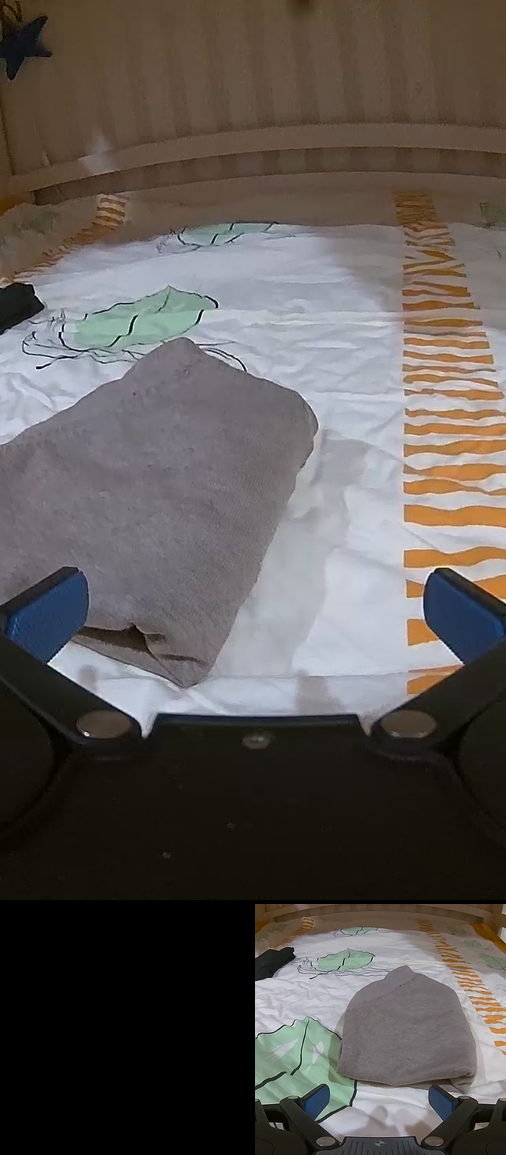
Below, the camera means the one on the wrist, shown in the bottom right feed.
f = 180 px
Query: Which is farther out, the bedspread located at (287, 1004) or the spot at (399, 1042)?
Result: the bedspread located at (287, 1004)
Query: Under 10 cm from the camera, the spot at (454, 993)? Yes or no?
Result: no
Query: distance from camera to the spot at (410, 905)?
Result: approximately 109.6 cm
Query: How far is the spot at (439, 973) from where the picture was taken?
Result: approximately 51.3 cm
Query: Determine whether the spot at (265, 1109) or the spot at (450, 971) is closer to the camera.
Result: the spot at (265, 1109)
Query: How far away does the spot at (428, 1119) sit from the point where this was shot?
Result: approximately 18.8 cm
